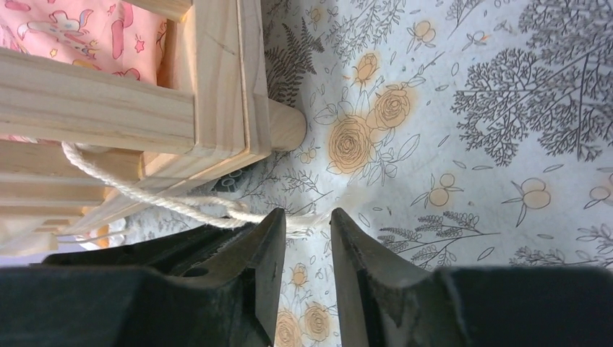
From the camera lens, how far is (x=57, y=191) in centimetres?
22.6

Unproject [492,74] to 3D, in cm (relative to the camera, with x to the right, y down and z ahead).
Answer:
(9.8, -5.5, 16.6)

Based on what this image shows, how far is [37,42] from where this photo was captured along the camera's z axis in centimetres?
21.3

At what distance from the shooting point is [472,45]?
0.572 ft

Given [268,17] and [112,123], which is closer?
[112,123]

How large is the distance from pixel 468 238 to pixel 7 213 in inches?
14.46

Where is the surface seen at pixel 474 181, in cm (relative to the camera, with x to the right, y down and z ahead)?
(9.0, 0.3, 16.9)

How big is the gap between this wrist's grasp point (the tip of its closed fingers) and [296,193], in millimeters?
123

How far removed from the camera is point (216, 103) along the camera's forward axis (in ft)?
0.482

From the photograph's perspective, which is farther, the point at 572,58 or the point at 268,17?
the point at 268,17

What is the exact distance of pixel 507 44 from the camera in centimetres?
16.2

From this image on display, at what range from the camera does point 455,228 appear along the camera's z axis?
17.5 centimetres

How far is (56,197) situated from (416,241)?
0.840ft

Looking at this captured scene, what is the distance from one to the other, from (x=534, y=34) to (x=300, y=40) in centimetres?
18.2

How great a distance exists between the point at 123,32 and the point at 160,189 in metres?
0.119

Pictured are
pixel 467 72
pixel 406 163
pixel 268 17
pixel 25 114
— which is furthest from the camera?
pixel 268 17

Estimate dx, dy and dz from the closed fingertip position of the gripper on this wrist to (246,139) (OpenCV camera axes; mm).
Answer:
(-30, -37, 6)

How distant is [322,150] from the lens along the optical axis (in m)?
0.252

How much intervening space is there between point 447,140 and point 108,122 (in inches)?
6.63

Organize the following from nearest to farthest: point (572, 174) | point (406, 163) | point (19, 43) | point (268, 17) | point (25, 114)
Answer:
point (25, 114), point (572, 174), point (406, 163), point (19, 43), point (268, 17)

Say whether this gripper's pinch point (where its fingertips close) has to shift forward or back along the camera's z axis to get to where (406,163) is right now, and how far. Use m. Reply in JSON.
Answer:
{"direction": "forward", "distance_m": 0.049}

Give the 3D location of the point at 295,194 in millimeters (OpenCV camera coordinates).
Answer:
(-12, 15, 272)

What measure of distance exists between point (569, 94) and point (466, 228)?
7.9 cm

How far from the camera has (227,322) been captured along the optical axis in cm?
5.4

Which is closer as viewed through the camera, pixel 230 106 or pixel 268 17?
pixel 230 106

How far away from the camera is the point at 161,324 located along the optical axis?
1.47 inches

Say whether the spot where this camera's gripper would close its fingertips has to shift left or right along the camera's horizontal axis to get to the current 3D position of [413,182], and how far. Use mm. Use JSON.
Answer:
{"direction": "right", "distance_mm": 66}
